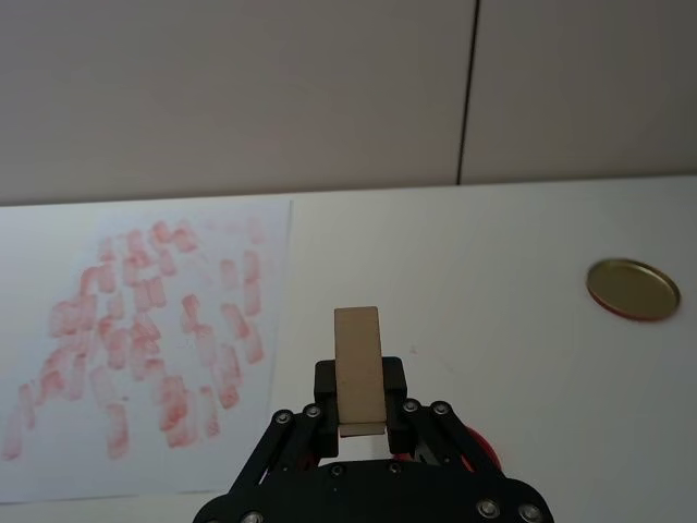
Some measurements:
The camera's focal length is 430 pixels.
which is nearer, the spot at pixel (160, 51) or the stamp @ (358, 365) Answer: The stamp @ (358, 365).
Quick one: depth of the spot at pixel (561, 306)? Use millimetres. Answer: 340 mm.
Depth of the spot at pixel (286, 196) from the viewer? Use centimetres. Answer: 46.7 cm.
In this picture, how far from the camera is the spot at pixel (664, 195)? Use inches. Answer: 16.7 in.
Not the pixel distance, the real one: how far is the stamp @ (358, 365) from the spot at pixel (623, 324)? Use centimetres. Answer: 26.1 cm.
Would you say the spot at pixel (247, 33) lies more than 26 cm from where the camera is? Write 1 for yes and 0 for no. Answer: 1
